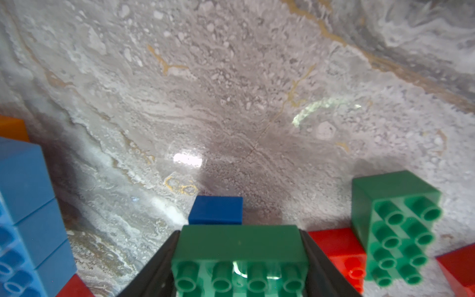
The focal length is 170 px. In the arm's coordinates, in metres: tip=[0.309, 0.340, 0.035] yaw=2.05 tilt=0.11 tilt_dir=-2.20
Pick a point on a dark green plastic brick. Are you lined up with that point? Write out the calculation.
Dark green plastic brick: pixel (240, 256)
Where the gripper would land: (238, 240)
Error right in the image ≈ 0.001 m
Error up in the image ≈ 0.009 m (as if seen from straight overhead; perspective puts the point's pixel below the landing spot)
Image right, in the arm's axes = (cos(yaw), sin(yaw)) = (cos(2.05), sin(2.05)) = (-0.461, 0.887)
Image up, in the arm's axes = (-sin(yaw), cos(yaw)) = (-0.887, -0.461)
Move = error right × image right + error up × image up = 0.001 × (-0.461, 0.887) + 0.009 × (-0.887, -0.461) = (-0.008, -0.003) m
Goal = tip + move = (0.309, 0.340) + (-0.008, -0.003) = (0.301, 0.337) m
Length of the move = √((-0.008)² + (-0.003)²) = 0.009 m
Lined up (within 0.02 m)? 0.009 < 0.02, so yes
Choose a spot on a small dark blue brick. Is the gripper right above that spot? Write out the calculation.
Small dark blue brick: pixel (215, 209)
Where the gripper would land: (238, 240)
Error right in the image ≈ -0.015 m
Error up in the image ≈ 0.010 m
Image right, in the arm's axes = (cos(yaw), sin(yaw)) = (cos(2.05), sin(2.05)) = (-0.461, 0.887)
Image up, in the arm's axes = (-sin(yaw), cos(yaw)) = (-0.887, -0.461)
Move = error right × image right + error up × image up = -0.015 × (-0.461, 0.887) + 0.010 × (-0.887, -0.461) = (-0.002, -0.018) m
Goal = tip + move = (0.309, 0.340) + (-0.002, -0.018) = (0.307, 0.322) m
Length of the move = √((-0.002)² + (-0.018)²) = 0.018 m
Lined up (within 0.02 m)? 0.018 < 0.02, so yes
